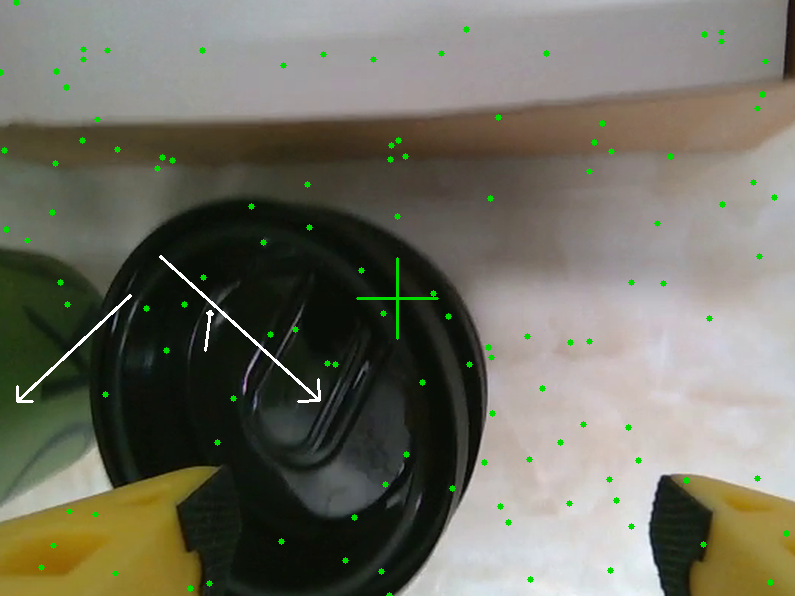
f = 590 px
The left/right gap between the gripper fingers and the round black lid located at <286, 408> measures 1.6 inches to the left.
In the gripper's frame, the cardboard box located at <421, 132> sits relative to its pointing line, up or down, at 1.8 inches up.
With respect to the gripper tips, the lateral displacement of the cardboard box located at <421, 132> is 0.2 inches to the left.
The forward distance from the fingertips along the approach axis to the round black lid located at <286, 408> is 2.0 inches.
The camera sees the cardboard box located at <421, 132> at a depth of 4.8 inches.
